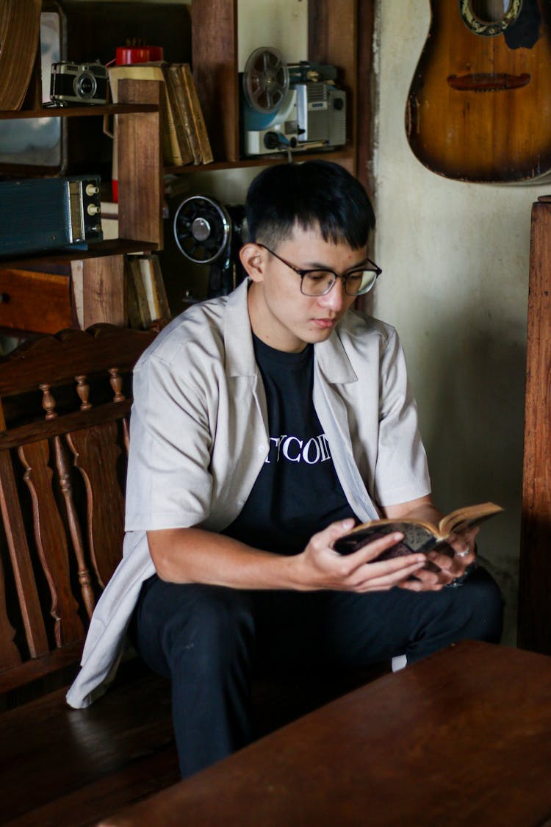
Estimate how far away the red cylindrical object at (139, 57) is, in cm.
295.3
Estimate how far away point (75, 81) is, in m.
2.36
